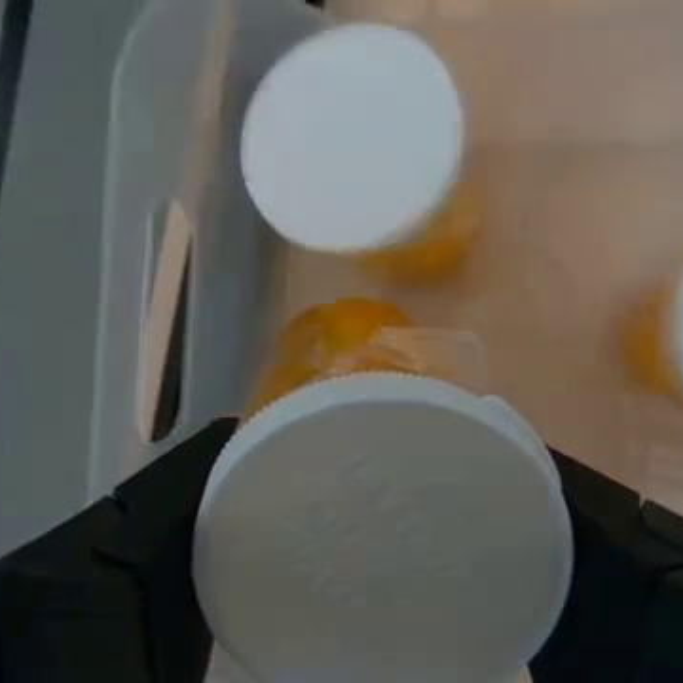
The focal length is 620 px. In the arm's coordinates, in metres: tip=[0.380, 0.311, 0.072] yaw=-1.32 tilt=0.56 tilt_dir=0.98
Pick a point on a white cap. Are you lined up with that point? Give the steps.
White cap: pixel (353, 131)
Going straight down, the gripper lands at: (367, 454)
Gap right in the picture ≈ -0.002 m
Gap up in the picture ≈ 0.059 m
Picture right, in the arm's axes = (cos(yaw), sin(yaw)) = (cos(-1.32), sin(-1.32)) = (0.248, -0.969)
Picture up, in the arm's axes = (-sin(yaw), cos(yaw)) = (0.969, 0.248)
Move = gap right × picture right + gap up × picture up = -0.002 × (0.248, -0.969) + 0.059 × (0.969, 0.248) = (0.057, 0.017) m
Goal = tip + move = (0.380, 0.311) + (0.057, 0.017) = (0.437, 0.328) m
Distance to move = √(0.057² + 0.017²) = 0.059 m
Lined up (within 0.02 m)? 0.059 ≥ 0.02, so no
